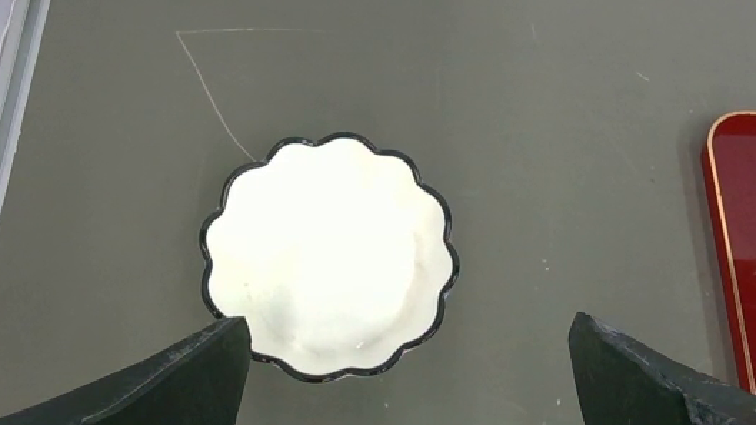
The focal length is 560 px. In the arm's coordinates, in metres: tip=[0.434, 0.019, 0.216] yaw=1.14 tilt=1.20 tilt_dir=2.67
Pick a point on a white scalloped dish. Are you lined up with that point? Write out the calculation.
White scalloped dish: pixel (327, 249)
Where the gripper would land, going straight down: (379, 395)
Error right in the image ≈ -0.034 m
Error up in the image ≈ 0.083 m
Image right, in the arm's axes = (cos(yaw), sin(yaw)) = (cos(1.14), sin(1.14)) = (0.418, 0.909)
Image up, in the arm's axes = (-sin(yaw), cos(yaw)) = (-0.909, 0.418)
Move = error right · image right + error up · image up = -0.034 · (0.418, 0.909) + 0.083 · (-0.909, 0.418) = (-0.090, 0.004) m
Target = tip + move = (0.434, 0.019) + (-0.090, 0.004) = (0.344, 0.023) m
Length of the move = √((-0.090)² + 0.004²) = 0.090 m
Lined up (within 0.02 m)? 0.090 ≥ 0.02, so no
